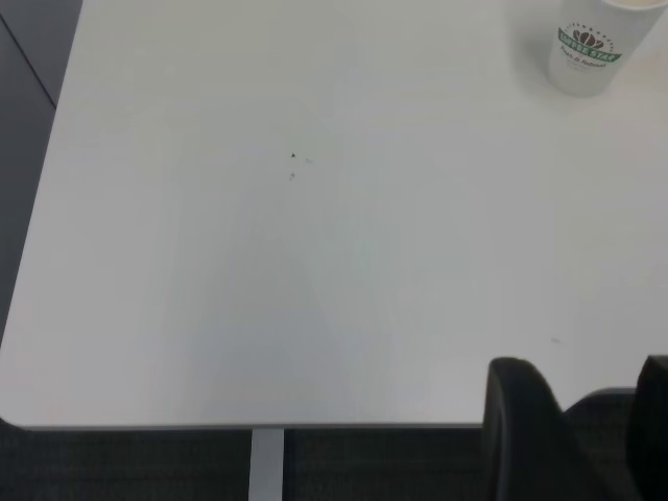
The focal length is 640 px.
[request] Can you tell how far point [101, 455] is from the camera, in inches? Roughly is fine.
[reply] 49 in
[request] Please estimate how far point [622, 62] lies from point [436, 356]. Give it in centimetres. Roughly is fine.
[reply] 31 cm
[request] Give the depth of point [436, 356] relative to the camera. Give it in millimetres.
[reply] 492 mm
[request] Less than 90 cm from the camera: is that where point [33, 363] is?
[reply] Yes
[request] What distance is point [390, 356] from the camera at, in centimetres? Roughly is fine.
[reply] 49 cm
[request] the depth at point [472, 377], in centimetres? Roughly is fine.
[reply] 48 cm
